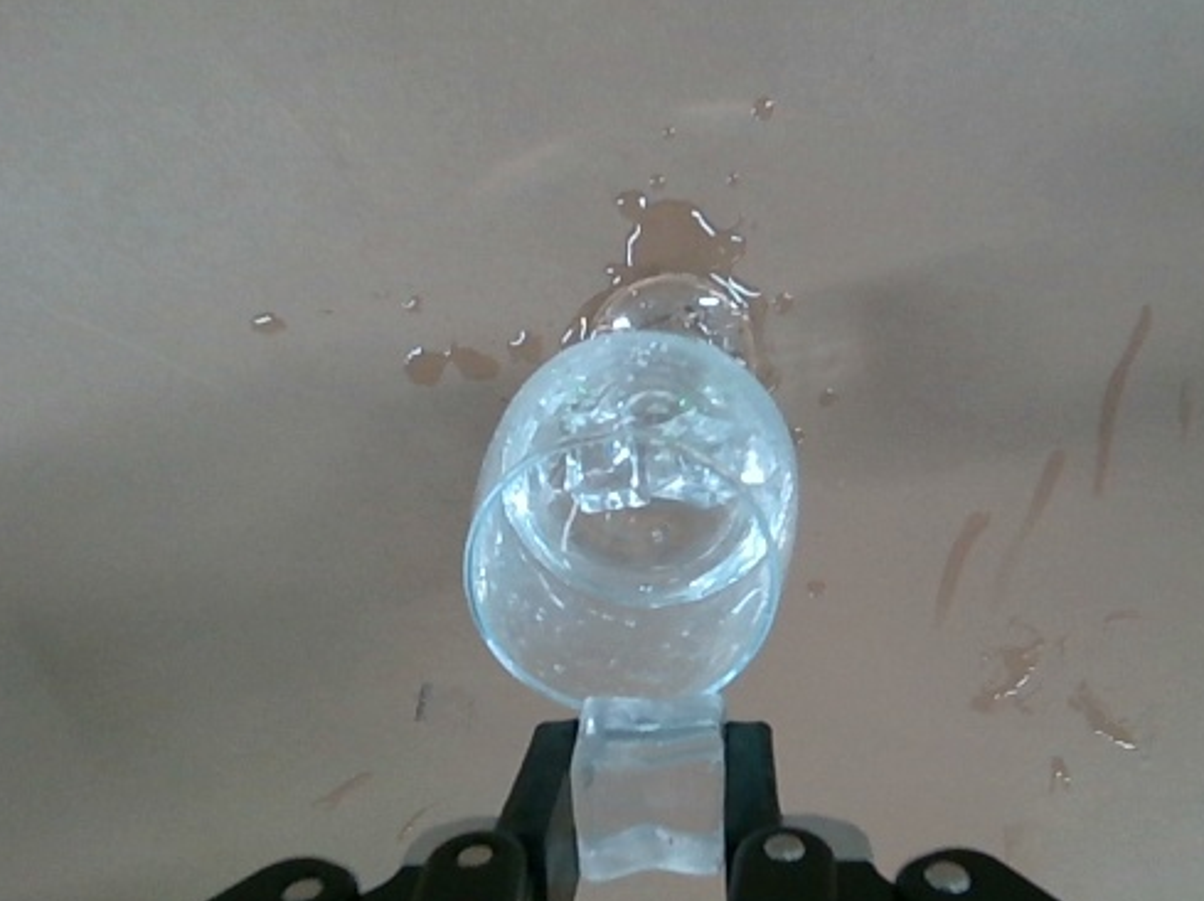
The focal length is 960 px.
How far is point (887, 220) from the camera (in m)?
0.36
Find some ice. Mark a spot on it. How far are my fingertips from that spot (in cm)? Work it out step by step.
Where the fingertips would meet: pixel (652, 774), depth ≈ 16.4 cm
Ice: pixel (651, 754), depth ≈ 14.8 cm
Ahead = object depth - fingertip depth = 14.8 - 16.4 = -1.6 cm
Right of the fingertips ≈ 0.1 cm
Down from the fingertips ≈ -0.9 cm
Total distance = √(ahead² + right² + down²) = √((-1.6)² + 0.1² + (-0.9)²) = 1.8 cm
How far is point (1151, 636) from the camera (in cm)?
40.9
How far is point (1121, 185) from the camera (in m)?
0.35
